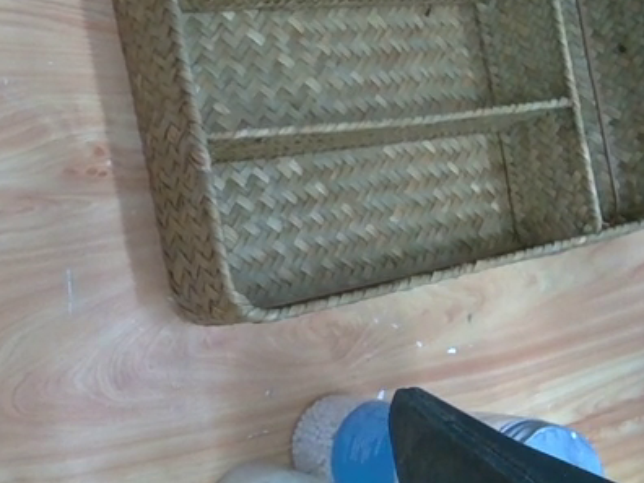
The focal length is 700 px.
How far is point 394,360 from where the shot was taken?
1.427 feet

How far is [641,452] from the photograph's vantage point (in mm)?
545

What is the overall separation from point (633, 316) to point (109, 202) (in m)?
0.398

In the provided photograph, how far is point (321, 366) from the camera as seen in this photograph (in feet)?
1.332

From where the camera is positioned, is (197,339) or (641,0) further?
(641,0)

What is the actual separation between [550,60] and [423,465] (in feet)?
1.251

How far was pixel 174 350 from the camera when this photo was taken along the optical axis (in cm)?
35.8

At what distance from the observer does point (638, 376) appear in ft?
1.815

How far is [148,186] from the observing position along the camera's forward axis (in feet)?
1.187

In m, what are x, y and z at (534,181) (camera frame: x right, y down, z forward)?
(0.131, -0.037, 0.483)

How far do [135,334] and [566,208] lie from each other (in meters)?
0.276

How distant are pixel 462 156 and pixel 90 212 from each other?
25.0cm

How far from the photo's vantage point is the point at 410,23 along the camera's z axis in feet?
1.551

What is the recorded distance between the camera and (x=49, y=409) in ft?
1.044

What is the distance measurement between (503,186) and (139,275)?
262 millimetres

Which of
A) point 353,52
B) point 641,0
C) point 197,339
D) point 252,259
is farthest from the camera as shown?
point 641,0

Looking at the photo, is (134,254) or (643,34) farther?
(643,34)

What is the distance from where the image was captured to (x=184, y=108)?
31.7cm

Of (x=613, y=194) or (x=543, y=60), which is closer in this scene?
(x=543, y=60)

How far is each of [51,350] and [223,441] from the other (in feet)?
0.346

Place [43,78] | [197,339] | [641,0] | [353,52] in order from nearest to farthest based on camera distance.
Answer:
1. [43,78]
2. [197,339]
3. [353,52]
4. [641,0]

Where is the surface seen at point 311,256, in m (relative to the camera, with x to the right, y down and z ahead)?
(-0.008, 0.009, 0.411)

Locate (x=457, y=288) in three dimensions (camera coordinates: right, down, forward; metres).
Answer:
(0.083, 0.031, 0.469)
